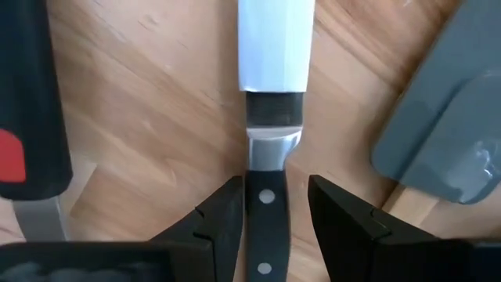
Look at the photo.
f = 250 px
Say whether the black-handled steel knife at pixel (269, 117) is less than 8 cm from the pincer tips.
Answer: Yes.
